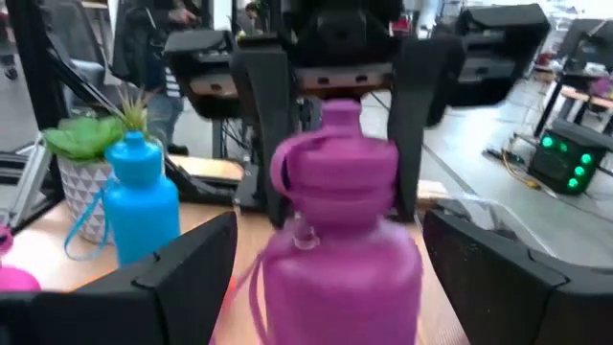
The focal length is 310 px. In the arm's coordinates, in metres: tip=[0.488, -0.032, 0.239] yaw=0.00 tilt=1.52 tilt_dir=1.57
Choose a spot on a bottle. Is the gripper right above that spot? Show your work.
Bottle: at (335, 230)
Where the gripper would land: (323, 288)
Gap right in the image: about 0.003 m
Gap up in the image: about 0.014 m
Image right, in the arm's axes = (cos(yaw), sin(yaw)) = (cos(0.00), sin(0.00)) = (1.000, 0.000)
Image up, in the arm's axes = (-sin(yaw), cos(yaw)) = (0.000, 1.000)
Move = gap right * image right + gap up * image up = 0.003 * (1.000, 0.000) + 0.014 * (0.000, 1.000) = (0.003, 0.014) m
New position = tip + move = (0.488, -0.032) + (0.003, 0.014) = (0.491, -0.018) m
Length of the move = sqrt(0.003^2 + 0.014^2) = 0.014 m
Lined up (within 0.02 m)? 0.014 < 0.02, so yes
